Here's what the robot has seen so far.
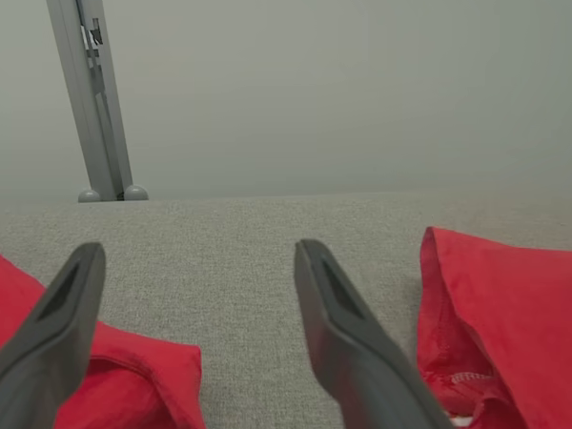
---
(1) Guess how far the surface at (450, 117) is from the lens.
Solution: Approximately 72.0 centimeters
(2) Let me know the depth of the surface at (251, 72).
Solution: Approximately 66.9 centimeters
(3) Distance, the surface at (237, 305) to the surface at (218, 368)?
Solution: Approximately 5.5 centimeters
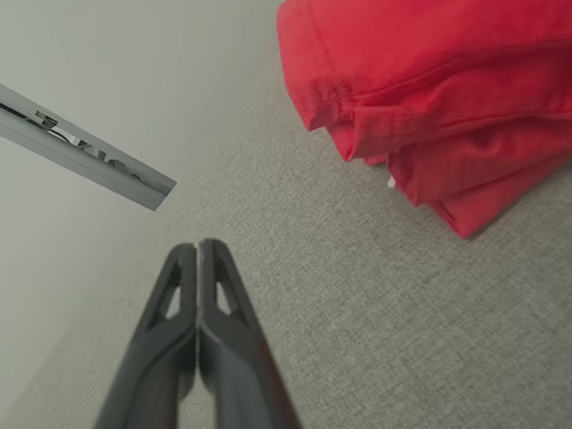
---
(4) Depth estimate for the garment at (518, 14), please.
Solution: Approximately 17.4 centimeters
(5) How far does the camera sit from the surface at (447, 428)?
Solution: Approximately 18.3 centimeters
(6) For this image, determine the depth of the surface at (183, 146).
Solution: Approximately 77.5 centimeters
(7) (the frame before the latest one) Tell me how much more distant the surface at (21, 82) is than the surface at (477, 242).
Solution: Approximately 33.5 centimeters
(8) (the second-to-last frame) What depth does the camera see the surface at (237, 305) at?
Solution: Approximately 31.0 centimeters
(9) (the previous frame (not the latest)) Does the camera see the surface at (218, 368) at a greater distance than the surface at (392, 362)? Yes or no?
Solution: Yes
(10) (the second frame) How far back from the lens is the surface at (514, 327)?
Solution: Approximately 18.3 centimeters
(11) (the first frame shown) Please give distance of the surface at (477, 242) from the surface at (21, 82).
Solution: Approximately 63.9 centimeters
